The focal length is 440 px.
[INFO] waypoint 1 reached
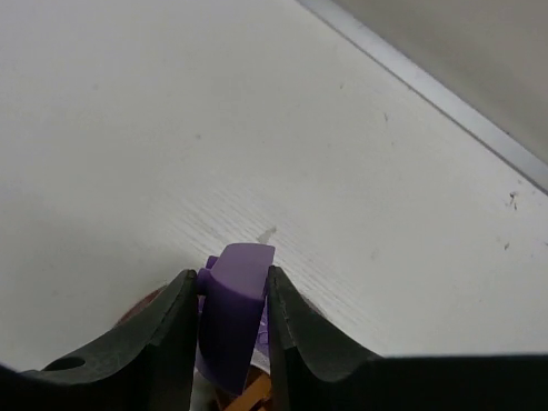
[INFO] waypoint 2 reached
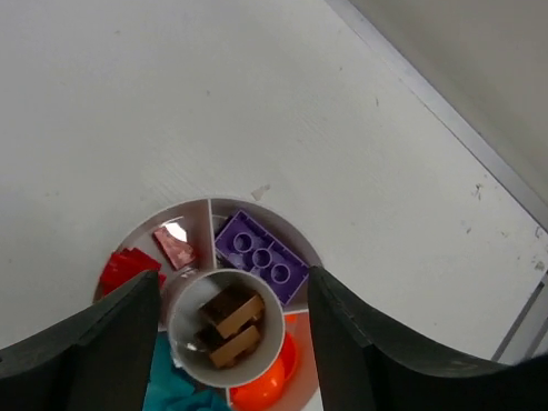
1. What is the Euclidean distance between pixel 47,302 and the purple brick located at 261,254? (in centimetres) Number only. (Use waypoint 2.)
16.4
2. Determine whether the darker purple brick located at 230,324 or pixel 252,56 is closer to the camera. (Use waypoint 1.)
darker purple brick located at 230,324
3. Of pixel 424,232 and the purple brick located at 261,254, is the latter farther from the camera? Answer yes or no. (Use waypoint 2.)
No
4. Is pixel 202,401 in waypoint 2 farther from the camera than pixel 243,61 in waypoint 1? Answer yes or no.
No
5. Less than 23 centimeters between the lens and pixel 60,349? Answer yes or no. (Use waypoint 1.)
No
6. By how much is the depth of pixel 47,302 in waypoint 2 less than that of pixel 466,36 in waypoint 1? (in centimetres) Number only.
4.7
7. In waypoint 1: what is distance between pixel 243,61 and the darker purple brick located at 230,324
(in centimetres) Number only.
27.3
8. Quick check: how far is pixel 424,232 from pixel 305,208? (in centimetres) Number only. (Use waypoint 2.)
11.8
